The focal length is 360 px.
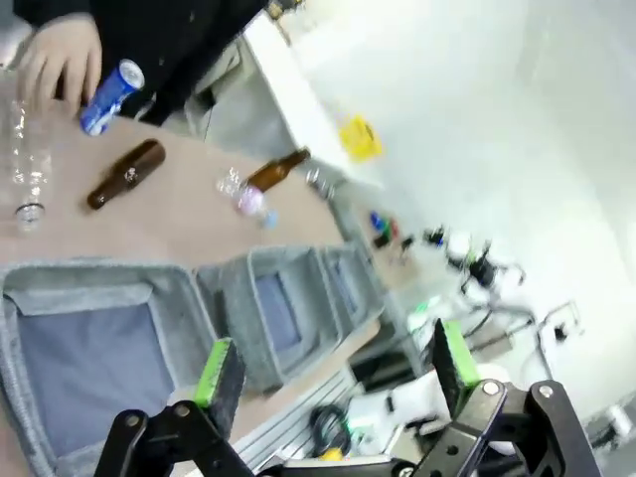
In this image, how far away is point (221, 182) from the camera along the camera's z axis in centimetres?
78.6

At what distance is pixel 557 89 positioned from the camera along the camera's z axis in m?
2.33

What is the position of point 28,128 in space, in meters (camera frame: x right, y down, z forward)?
(-0.426, -0.169, 0.385)

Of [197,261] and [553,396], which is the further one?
[197,261]

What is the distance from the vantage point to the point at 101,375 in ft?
1.20

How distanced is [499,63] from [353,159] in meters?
1.71

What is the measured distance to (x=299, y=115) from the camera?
1.56m

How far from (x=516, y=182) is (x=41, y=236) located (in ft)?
10.77

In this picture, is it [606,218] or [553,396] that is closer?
[553,396]

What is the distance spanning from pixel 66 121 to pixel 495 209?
10.335 feet

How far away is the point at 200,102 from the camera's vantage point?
258.7cm

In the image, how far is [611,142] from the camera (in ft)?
6.60

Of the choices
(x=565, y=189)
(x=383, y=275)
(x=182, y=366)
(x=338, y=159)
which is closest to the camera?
(x=182, y=366)

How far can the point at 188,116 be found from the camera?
2.38 metres

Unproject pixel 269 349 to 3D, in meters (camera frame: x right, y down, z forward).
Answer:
(-0.073, 0.157, 0.521)

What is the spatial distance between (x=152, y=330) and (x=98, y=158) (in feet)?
0.95

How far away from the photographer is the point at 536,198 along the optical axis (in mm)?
2751
